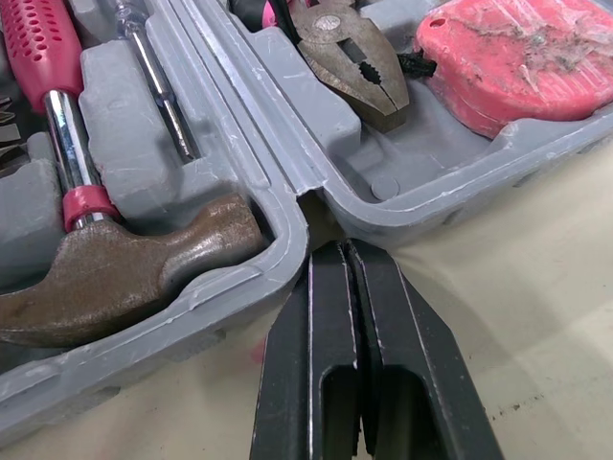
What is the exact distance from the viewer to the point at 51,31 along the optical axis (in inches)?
4.89

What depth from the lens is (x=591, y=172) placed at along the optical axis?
0.107m

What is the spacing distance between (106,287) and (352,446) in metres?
0.060

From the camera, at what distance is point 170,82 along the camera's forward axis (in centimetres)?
11.9

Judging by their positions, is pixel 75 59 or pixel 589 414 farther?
pixel 75 59

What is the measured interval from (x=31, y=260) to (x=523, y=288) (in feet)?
0.412

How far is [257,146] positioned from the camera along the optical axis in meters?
0.098

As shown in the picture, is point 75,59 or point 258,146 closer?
point 258,146

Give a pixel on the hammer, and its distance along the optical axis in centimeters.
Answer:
(125, 278), 8.3 centimeters

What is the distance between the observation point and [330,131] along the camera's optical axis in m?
0.103

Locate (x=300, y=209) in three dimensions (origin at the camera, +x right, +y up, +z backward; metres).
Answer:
(-0.002, 0.005, -0.088)

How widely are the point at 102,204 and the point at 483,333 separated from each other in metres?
0.101

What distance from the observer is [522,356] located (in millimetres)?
89

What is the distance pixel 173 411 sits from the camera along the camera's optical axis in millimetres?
87

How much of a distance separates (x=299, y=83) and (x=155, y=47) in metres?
0.052

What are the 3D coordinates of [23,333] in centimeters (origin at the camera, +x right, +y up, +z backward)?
(-5.9, -2.2, -7.7)

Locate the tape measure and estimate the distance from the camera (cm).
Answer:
(517, 57), 10.5 cm

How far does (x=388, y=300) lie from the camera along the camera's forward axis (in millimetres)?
71

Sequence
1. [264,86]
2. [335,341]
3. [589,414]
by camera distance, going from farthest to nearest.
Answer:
[264,86], [589,414], [335,341]
